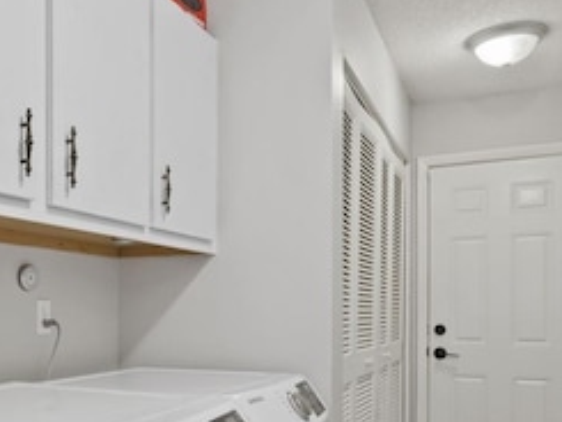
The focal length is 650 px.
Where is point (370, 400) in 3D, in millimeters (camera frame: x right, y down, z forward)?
(367, 820, 2851)

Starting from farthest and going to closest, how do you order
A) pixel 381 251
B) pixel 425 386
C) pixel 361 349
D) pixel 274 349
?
pixel 425 386, pixel 381 251, pixel 361 349, pixel 274 349

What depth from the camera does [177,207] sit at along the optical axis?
2020 mm

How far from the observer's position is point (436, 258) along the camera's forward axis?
4239mm

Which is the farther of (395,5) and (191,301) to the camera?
(395,5)

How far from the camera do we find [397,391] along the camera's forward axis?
3597mm

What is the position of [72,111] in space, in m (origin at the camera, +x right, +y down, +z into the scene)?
(-0.51, -0.24, 1.55)

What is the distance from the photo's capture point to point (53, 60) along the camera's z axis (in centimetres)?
149

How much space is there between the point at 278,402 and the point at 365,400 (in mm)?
1192

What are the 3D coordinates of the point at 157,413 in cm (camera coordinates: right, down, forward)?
(-23, 38, 117)

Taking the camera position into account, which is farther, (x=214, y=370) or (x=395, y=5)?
(x=395, y=5)

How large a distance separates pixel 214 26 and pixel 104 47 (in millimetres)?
767

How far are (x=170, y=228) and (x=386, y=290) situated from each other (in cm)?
165

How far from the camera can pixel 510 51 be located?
10.8 feet

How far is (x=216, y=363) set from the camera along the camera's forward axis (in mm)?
2215

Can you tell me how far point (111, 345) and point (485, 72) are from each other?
8.51 ft

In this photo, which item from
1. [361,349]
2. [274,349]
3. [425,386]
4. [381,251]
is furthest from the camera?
[425,386]

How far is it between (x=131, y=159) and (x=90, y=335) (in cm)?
75

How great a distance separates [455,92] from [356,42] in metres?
1.70

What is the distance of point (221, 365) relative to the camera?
2.21 m

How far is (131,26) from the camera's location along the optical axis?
183 cm

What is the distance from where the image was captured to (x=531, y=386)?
4016 millimetres

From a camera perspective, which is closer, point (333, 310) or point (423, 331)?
point (333, 310)
